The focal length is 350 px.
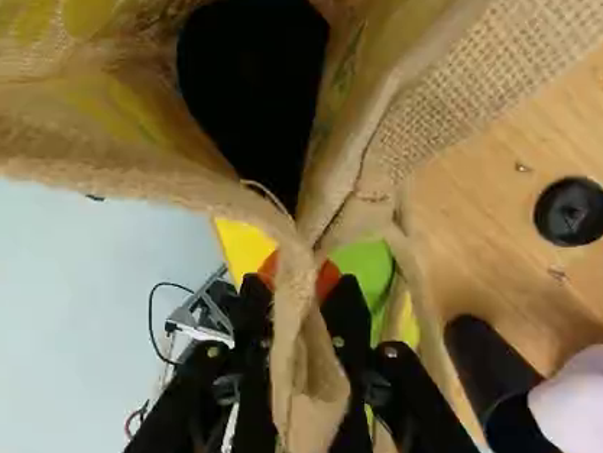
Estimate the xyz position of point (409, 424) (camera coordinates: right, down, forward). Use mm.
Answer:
(33, 60, 110)

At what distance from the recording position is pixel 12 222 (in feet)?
4.247

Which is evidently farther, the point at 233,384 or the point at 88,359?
the point at 88,359

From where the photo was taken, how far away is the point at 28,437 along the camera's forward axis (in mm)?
1486

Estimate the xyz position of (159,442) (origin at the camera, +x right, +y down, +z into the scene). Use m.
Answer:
(-0.039, 0.059, 0.099)

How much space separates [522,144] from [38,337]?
1718 mm

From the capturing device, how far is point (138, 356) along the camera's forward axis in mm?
1372

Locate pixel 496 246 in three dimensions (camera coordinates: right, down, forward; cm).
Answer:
(26.1, 2.6, 46.6)

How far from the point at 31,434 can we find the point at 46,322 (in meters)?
0.529

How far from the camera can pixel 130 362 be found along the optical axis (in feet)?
4.529

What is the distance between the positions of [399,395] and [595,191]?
464mm

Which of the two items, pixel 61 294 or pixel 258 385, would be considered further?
pixel 61 294

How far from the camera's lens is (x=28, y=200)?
1.269m

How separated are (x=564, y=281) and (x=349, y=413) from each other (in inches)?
19.30

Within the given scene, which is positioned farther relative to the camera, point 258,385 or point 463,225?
point 463,225

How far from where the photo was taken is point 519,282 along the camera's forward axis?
0.473 metres

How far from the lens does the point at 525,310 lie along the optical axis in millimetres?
482

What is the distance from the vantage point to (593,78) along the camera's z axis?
404 mm

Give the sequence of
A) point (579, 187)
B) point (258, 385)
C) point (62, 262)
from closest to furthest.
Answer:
point (258, 385) → point (579, 187) → point (62, 262)

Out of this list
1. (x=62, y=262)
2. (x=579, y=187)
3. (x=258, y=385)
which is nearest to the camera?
(x=258, y=385)

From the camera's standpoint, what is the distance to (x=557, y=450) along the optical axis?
0.348 metres

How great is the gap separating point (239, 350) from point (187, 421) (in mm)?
31

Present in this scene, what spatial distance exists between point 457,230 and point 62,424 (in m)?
1.752
